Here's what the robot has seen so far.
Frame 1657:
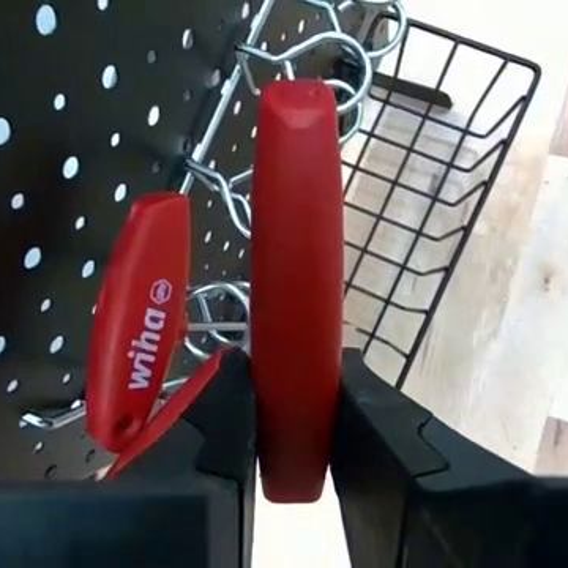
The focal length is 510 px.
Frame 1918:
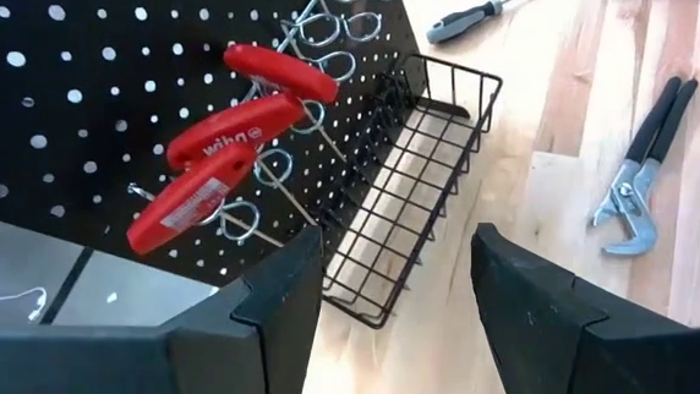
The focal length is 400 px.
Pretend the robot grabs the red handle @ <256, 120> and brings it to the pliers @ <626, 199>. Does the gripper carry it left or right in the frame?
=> right
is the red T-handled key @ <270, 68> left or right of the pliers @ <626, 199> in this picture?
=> left
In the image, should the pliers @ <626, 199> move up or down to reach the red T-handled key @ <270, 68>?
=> up
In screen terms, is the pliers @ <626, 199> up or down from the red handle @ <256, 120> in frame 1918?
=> down
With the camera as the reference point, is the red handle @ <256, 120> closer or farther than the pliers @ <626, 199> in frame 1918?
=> closer
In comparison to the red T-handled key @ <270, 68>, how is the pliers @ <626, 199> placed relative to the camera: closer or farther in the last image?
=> farther
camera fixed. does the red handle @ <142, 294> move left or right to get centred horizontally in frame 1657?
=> right
